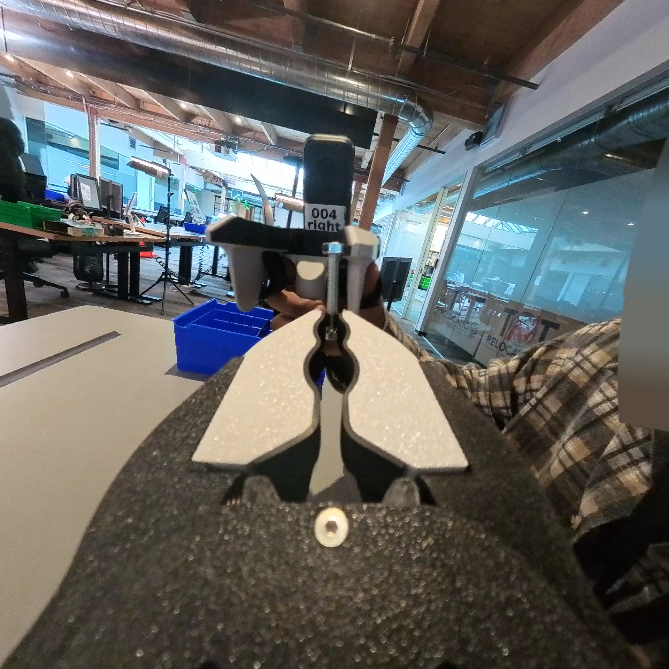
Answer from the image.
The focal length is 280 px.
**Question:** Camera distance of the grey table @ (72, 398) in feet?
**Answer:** The camera is 1.3 feet from the grey table @ (72, 398).

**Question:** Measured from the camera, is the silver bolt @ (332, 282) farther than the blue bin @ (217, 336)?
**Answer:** no

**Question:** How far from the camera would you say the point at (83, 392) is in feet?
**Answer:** 1.4 feet from the camera.

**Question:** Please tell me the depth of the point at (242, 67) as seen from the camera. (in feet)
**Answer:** 10.3 feet from the camera.

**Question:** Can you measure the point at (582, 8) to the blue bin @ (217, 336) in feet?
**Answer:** Roughly 12.4 feet.

